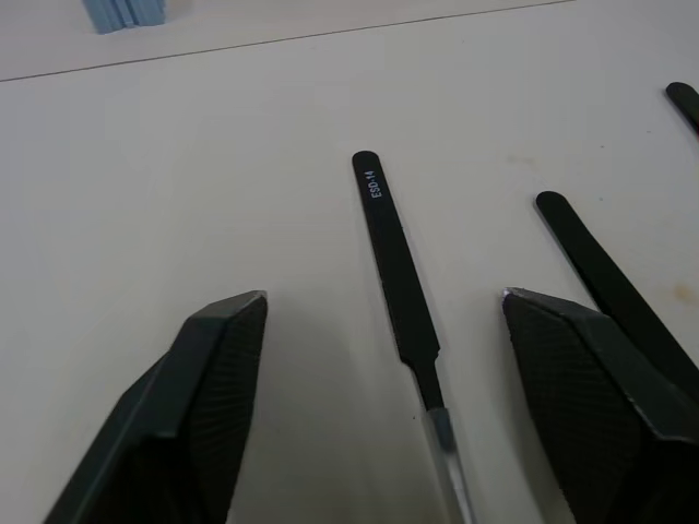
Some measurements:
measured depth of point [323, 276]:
108 millimeters
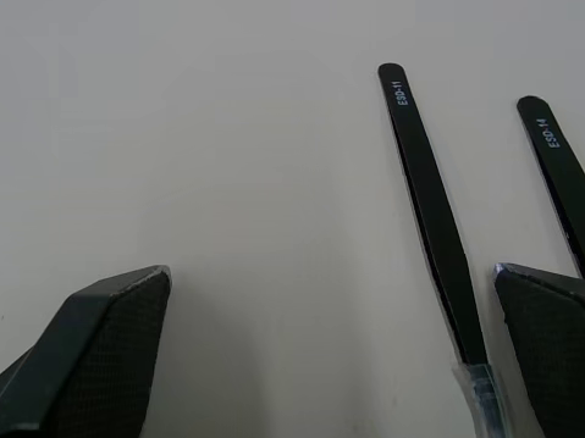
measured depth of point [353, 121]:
129 millimeters
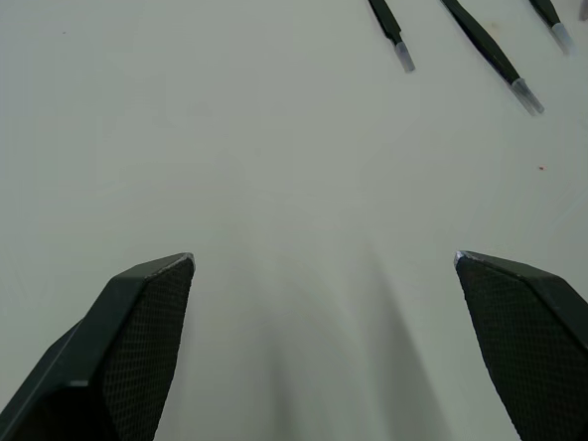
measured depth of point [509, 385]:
78 millimeters
